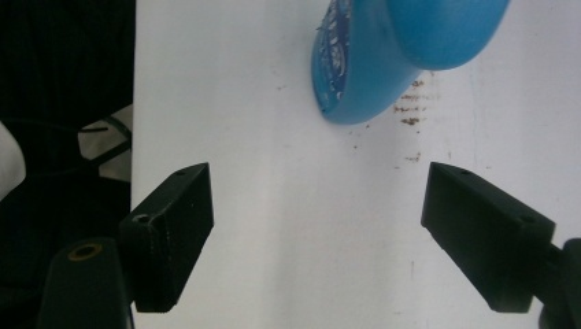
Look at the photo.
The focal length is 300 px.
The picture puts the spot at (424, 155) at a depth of 26.6 centimeters.
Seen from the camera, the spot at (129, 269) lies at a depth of 6.8 centimeters.
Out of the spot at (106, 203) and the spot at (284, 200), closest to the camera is the spot at (284, 200).
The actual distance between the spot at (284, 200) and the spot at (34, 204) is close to 29.3 centimeters.
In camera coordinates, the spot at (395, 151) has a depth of 26.4 centimeters.
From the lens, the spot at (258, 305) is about 24.7 centimeters away.
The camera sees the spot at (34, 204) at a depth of 33.2 centimeters.
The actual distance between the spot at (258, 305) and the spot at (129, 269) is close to 20.2 centimeters.
